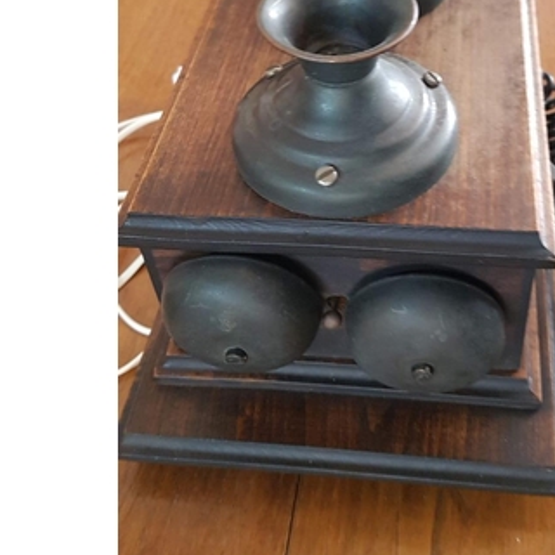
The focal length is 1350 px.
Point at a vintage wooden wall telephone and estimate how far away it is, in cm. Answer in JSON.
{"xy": [370, 156], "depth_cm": 54.9}
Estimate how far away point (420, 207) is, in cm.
55.1
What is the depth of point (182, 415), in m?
0.623
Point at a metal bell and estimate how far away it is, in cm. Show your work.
Pixel: (425, 332)
Edges: (346, 323), (505, 339)
Apparent size = √((505 - 346)² + (339 - 323)²) = 160 px
Actual size ≈ 6.6 cm
Depth = focal length × actual size / apparent size = 1350 × 6.6 / 160 = 55.7 cm
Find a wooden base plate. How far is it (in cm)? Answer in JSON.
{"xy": [359, 427], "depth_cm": 61.2}
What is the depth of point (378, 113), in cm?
55.7
